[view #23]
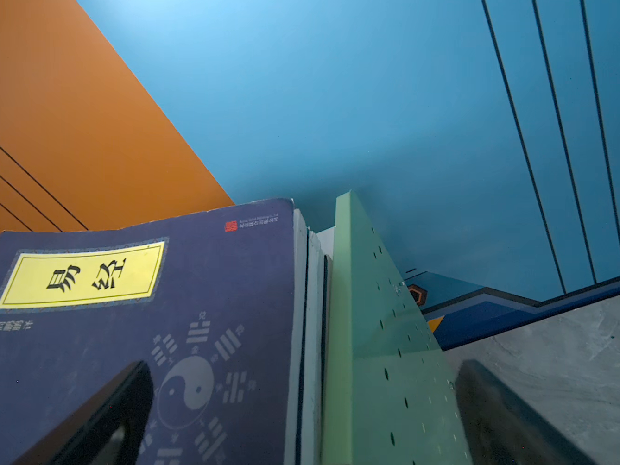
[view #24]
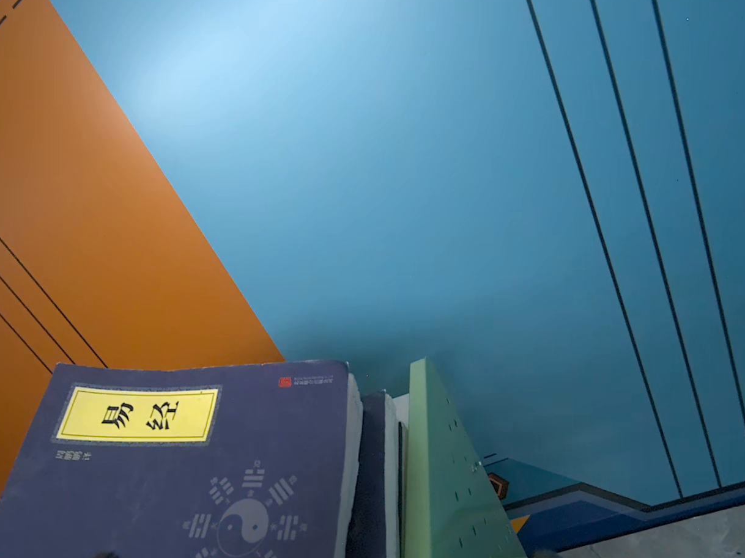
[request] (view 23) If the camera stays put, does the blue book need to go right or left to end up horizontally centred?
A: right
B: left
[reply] A
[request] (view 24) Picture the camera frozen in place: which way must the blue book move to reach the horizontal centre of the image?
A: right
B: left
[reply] A
